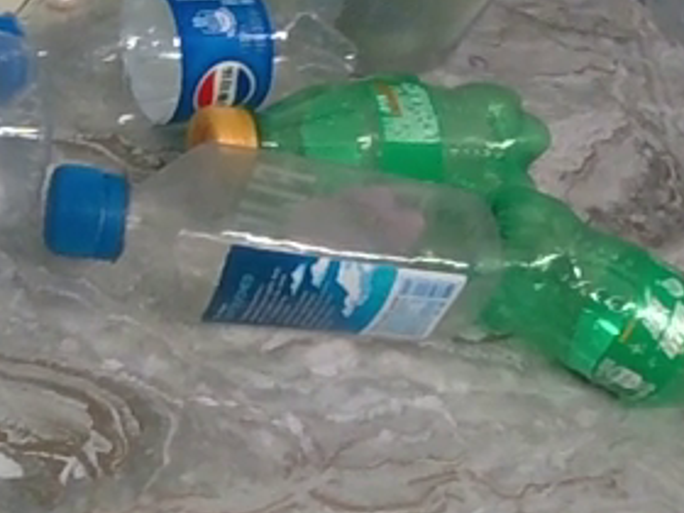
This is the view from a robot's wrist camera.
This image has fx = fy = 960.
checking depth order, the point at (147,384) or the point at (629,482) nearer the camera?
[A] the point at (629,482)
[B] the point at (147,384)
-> B
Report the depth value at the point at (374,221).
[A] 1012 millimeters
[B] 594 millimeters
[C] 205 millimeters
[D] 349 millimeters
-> D
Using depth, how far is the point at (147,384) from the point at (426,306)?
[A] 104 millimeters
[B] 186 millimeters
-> A
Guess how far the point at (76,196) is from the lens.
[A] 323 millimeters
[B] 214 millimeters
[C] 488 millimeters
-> A
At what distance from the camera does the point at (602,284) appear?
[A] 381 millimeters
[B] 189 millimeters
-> A
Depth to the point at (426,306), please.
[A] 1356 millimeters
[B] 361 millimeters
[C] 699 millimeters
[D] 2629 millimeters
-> B
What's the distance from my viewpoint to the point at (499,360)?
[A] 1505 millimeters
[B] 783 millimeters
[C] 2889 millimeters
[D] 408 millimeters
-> D
